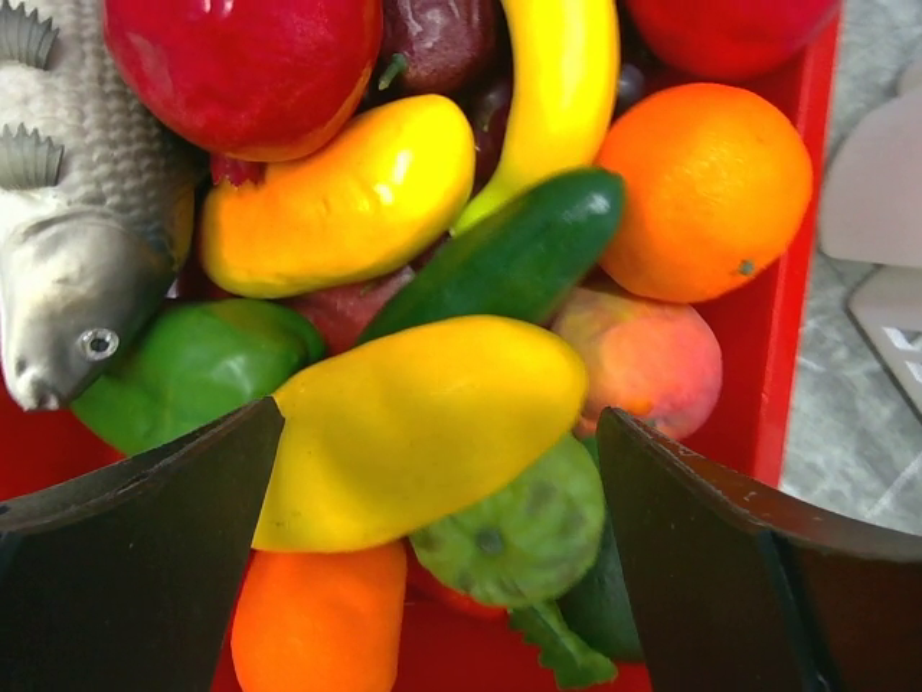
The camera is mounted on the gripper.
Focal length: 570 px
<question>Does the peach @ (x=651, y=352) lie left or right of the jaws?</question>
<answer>Right</answer>
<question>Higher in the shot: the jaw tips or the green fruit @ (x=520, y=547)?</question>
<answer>The jaw tips</answer>
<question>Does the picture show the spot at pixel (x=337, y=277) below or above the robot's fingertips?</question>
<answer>Above</answer>
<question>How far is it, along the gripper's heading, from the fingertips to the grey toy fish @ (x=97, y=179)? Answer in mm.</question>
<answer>60 millimeters</answer>
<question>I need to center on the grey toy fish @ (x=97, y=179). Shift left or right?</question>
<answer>Left</answer>
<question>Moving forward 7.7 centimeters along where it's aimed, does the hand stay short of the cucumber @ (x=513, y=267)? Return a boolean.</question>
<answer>False</answer>
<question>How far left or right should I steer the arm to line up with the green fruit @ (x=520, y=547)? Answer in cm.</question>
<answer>2.7 centimeters right</answer>
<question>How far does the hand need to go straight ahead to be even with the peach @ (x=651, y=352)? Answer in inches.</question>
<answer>2.0 inches</answer>
